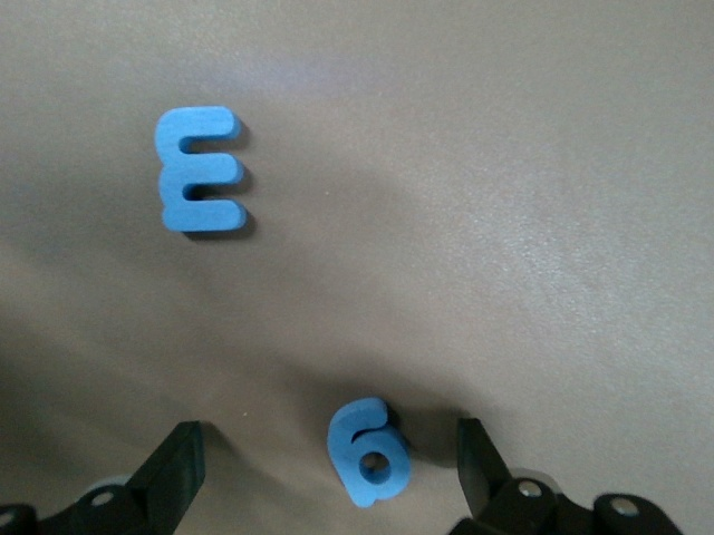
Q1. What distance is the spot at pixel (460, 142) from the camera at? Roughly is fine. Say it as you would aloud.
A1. Thirteen centimetres

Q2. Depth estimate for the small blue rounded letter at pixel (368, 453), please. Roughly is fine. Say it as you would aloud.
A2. Fifteen centimetres

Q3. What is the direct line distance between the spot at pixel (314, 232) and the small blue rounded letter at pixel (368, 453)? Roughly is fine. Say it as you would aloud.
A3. Eight centimetres

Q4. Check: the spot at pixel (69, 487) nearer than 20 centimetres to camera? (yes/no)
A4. Yes

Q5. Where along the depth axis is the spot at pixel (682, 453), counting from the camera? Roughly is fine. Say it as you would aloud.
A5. Fifteen centimetres

